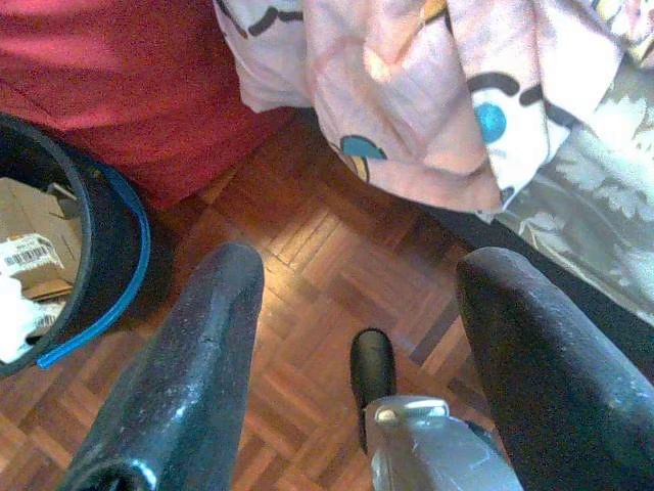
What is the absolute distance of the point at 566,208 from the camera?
325 millimetres

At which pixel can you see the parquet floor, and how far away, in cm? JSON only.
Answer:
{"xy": [306, 296], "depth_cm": 66.0}

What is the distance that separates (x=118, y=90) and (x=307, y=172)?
1.097 feet

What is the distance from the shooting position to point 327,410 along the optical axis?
0.640 meters

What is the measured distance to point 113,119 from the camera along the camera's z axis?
40.1 cm

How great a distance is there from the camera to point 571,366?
61mm

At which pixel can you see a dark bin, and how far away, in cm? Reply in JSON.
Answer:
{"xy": [98, 267], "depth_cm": 39.9}

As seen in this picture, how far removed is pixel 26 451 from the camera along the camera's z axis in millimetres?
664

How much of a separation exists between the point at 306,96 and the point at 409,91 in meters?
0.174

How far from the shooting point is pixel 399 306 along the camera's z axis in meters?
0.645

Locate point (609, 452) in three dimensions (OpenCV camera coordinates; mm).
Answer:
(38, 28, 55)

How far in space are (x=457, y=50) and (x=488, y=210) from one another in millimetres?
122

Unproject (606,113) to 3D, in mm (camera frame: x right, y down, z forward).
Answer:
(163, -79, 238)

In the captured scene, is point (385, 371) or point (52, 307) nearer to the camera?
point (52, 307)

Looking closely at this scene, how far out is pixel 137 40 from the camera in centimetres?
35.1

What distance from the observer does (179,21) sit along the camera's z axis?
36.7 centimetres

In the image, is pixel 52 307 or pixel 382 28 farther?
pixel 52 307

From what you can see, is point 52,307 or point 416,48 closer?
point 416,48

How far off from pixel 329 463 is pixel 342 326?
8.32 inches
